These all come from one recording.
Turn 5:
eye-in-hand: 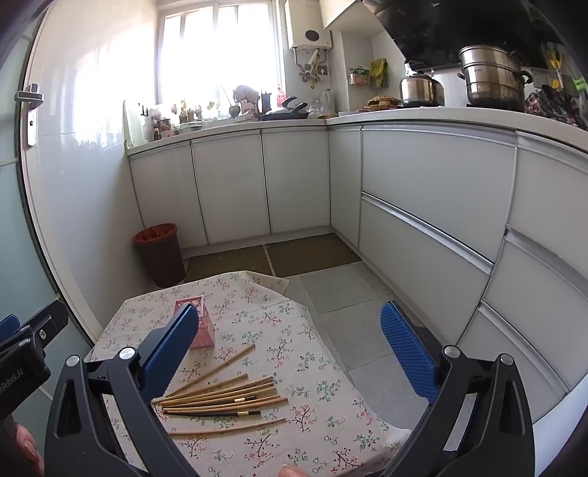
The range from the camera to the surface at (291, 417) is twelve inches.
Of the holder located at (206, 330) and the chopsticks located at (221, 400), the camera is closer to the chopsticks.
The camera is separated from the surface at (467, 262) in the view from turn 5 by nineteen inches.
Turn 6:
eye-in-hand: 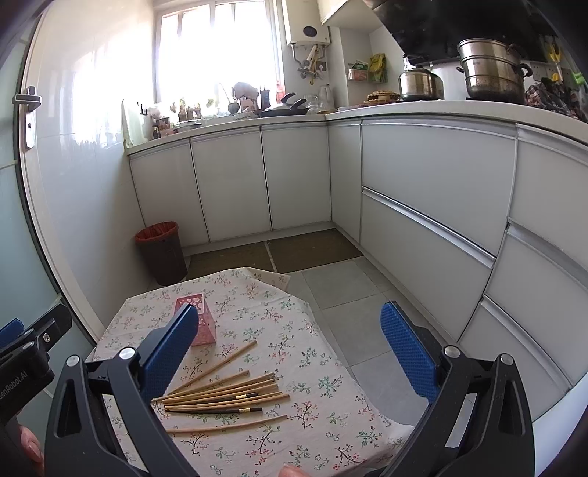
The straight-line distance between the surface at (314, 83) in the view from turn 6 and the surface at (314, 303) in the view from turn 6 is sixty-seven inches.
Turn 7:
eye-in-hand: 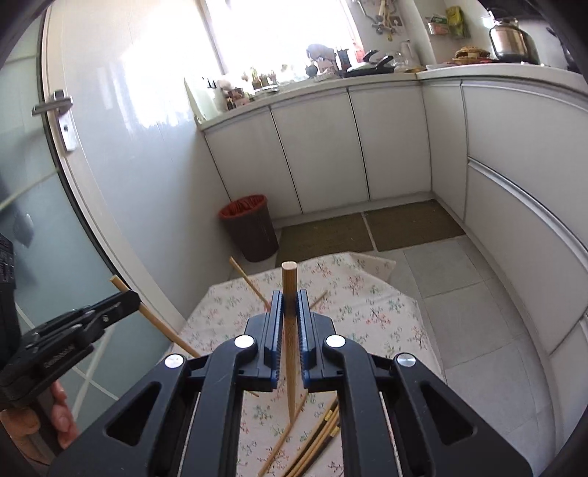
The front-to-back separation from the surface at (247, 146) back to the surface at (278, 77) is ten inches.
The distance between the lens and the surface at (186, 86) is thirty-seven inches.
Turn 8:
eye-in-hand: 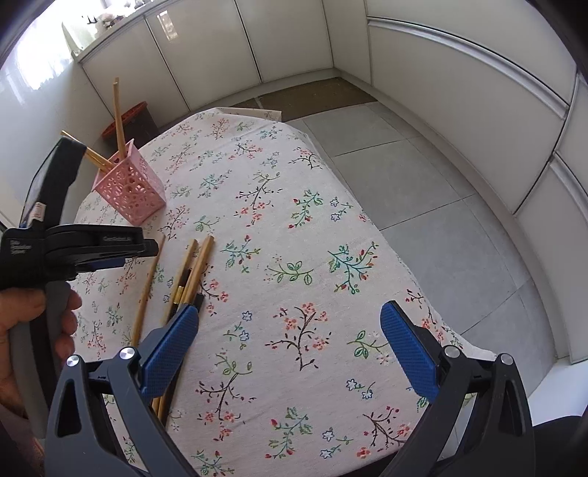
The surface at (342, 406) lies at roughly five inches from the camera.
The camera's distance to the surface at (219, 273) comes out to nine inches.
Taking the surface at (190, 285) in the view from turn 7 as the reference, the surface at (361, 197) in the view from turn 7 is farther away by fifteen inches.
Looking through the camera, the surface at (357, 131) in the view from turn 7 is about forty inches away.
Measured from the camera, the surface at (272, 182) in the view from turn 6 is fifty-two inches away.
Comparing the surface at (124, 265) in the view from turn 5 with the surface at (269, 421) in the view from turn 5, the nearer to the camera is the surface at (269, 421) in the view from turn 5.
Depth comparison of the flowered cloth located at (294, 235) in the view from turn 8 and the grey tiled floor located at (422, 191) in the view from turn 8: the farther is the grey tiled floor.
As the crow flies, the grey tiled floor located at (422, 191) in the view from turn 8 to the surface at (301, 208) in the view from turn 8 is eighteen inches.
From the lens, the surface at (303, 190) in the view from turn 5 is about fifty-four inches away.
